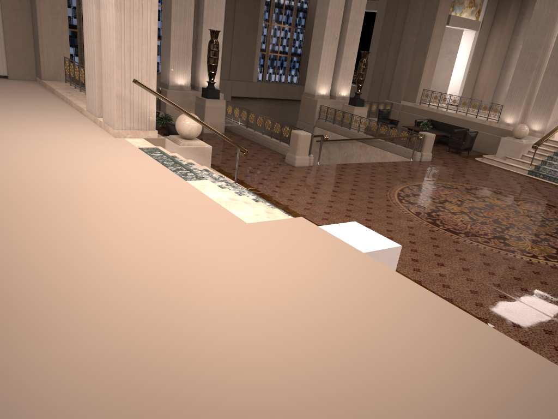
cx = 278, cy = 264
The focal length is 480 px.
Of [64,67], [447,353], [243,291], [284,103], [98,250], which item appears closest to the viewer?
[447,353]

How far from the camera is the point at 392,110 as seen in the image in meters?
20.7

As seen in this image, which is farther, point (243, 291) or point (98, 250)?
point (98, 250)

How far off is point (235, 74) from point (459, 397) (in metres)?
22.5

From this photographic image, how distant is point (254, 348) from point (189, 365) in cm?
45

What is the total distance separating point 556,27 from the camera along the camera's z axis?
1562 cm

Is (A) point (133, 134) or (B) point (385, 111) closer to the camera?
(A) point (133, 134)

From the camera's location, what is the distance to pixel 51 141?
7330 mm

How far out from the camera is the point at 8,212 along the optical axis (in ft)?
15.3

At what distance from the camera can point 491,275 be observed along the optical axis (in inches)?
289

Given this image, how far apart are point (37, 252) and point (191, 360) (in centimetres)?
192

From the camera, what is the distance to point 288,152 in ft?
42.1

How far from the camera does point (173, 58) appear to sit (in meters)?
14.4

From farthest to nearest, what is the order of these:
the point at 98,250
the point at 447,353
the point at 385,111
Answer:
the point at 385,111
the point at 98,250
the point at 447,353

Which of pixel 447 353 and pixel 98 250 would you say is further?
pixel 98 250

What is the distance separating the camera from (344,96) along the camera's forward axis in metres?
18.8

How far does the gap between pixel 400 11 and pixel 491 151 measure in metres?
7.47

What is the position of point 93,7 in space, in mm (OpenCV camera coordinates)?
(-3085, -4276, 8005)

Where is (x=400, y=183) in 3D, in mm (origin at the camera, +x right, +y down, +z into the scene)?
(2999, -2017, 11876)

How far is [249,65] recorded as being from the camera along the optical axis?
76.2 ft

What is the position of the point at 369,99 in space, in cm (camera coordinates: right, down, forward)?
(419, -765, 2219)

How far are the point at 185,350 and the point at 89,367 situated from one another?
573 millimetres

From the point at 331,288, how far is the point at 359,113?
48.1 feet
